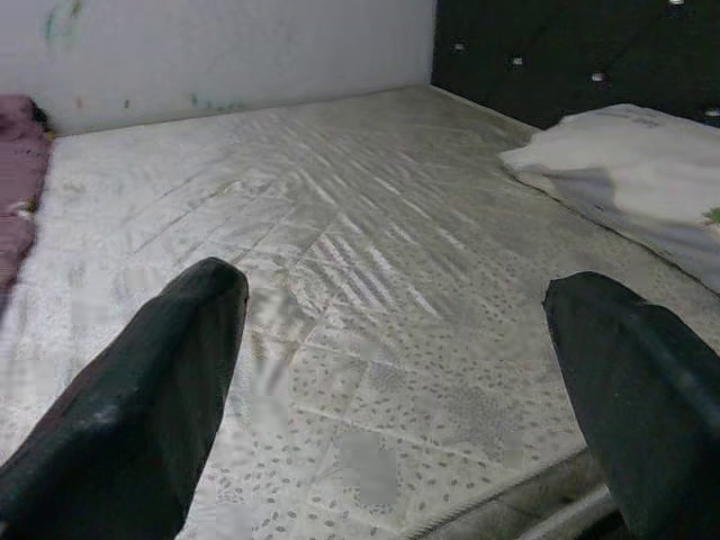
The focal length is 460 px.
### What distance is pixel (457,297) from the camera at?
71.0 cm.

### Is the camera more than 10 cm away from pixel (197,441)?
Nope.

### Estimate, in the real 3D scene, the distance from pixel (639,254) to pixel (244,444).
73.3 cm.

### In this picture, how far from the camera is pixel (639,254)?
81.6 cm.

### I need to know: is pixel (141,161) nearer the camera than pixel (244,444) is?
Nope.

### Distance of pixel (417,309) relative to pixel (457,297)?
7.0 cm.

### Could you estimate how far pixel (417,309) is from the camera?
68.7 cm.

